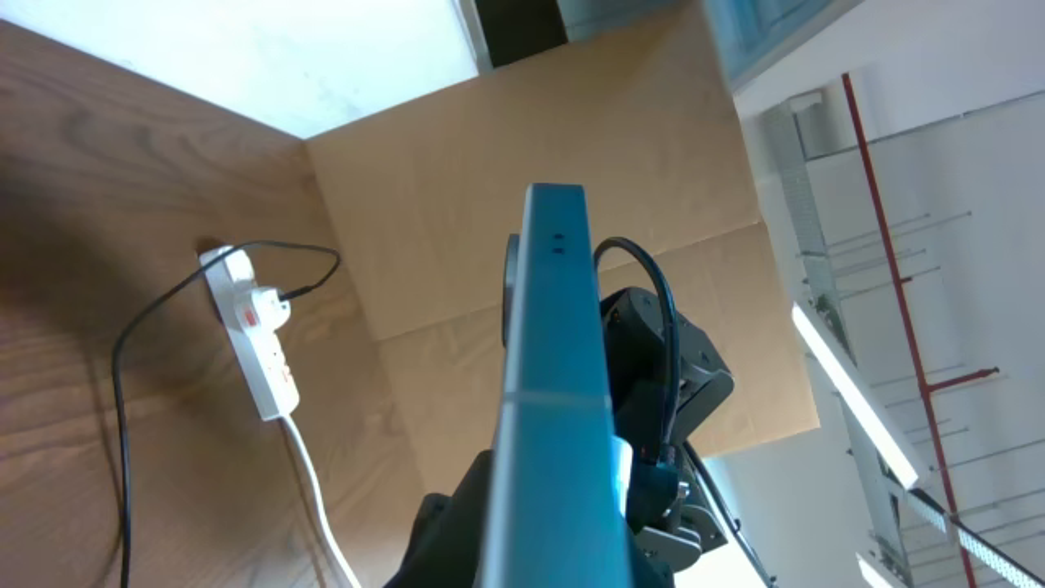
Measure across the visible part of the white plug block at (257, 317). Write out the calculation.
Actual size ≈ 19.4 cm
Edges: (231, 253), (293, 407)
Size in pixels = sqrt((293 - 231)^2 + (407 - 253)^2) = 166 px
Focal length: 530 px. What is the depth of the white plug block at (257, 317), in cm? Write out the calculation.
Distance = focal length * actual size / size in pixels = 530 * 19.4 / 166 = 61.9 cm
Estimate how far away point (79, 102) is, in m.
0.486
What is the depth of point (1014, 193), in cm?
299.9
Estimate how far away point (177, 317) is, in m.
0.526
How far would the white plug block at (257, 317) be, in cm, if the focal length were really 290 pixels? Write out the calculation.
Distance = focal length * actual size / size in pixels = 290 * 19.4 / 166 = 33.9 cm
